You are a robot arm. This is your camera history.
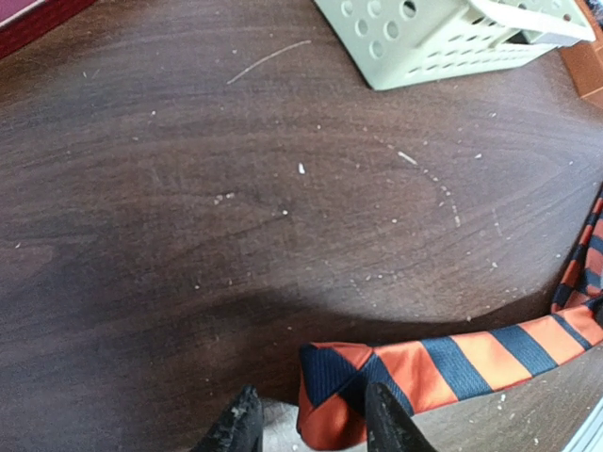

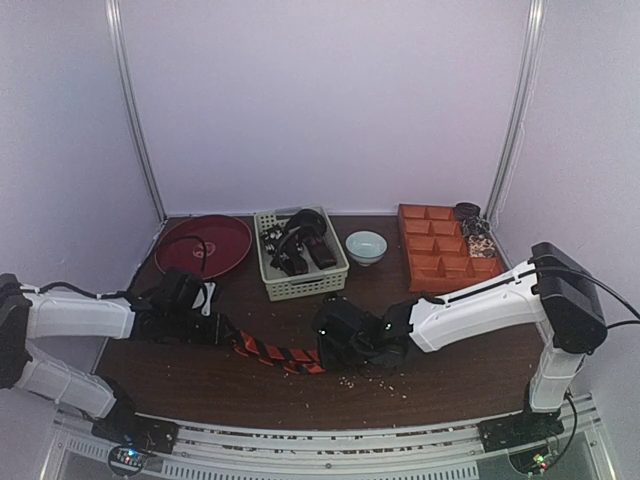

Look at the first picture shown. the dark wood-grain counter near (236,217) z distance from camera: 12.7cm.
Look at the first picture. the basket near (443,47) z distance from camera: 11.8cm.
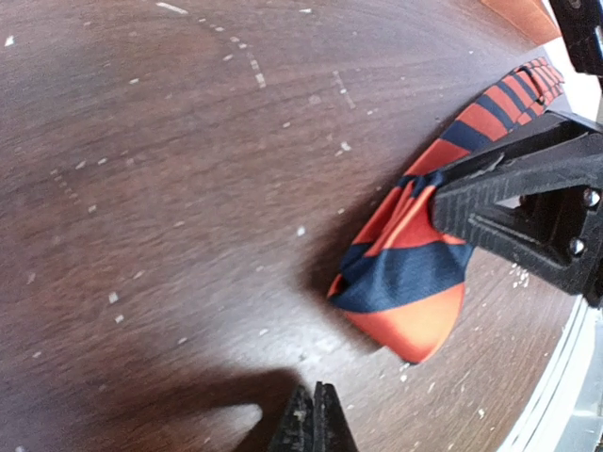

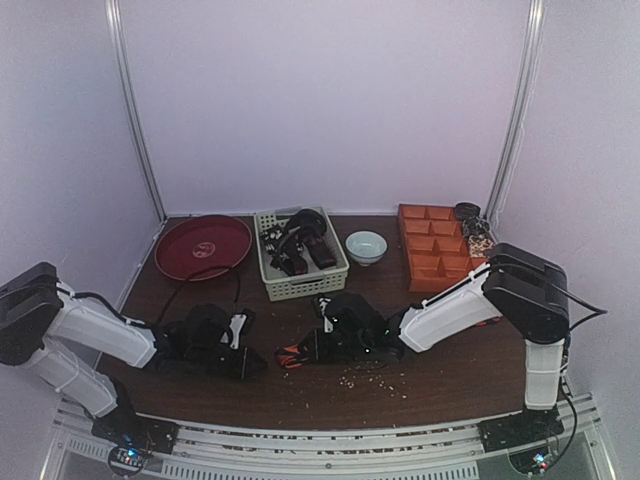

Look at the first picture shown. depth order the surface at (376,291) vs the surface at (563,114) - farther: The surface at (563,114).
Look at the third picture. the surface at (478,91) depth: 19.2cm.
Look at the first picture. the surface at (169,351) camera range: 11.1cm.
